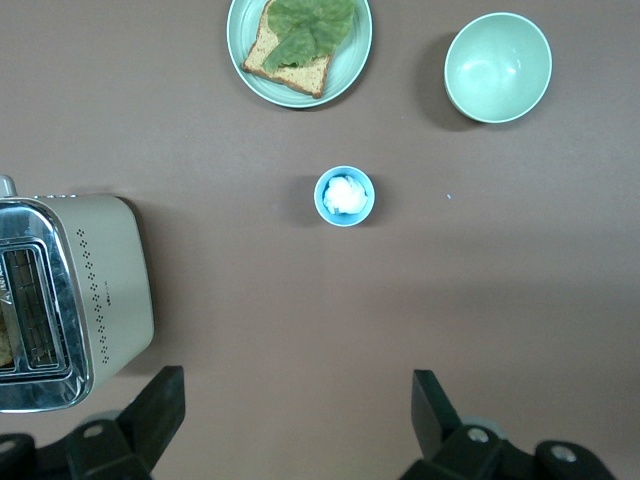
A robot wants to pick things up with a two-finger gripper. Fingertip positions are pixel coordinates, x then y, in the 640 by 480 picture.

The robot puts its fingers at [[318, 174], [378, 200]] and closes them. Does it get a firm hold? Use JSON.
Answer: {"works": true}

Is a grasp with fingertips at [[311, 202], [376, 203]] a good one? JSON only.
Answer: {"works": true}

